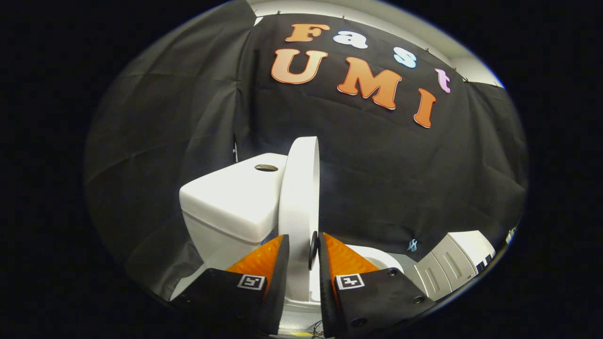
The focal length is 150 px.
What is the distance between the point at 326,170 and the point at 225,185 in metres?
0.854

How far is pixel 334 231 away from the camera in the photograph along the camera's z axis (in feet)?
3.923

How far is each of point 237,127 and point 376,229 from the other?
55.77 inches

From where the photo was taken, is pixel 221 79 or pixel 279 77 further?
pixel 279 77

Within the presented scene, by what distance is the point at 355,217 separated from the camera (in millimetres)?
1127

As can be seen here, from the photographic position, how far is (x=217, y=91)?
0.688 m

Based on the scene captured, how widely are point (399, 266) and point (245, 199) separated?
0.701 metres

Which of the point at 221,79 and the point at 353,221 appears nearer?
the point at 221,79

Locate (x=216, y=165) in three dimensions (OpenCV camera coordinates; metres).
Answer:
(-0.571, -0.074, 0.873)

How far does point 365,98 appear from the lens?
2.693 ft

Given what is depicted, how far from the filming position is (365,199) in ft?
3.491

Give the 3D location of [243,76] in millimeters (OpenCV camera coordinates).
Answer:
(-439, -810, 799)

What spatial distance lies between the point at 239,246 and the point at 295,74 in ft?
3.559

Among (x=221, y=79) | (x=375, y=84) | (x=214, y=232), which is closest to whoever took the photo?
(x=214, y=232)

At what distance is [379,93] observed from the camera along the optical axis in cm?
79.2

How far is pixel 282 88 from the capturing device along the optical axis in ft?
2.813

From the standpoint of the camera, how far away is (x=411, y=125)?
839mm

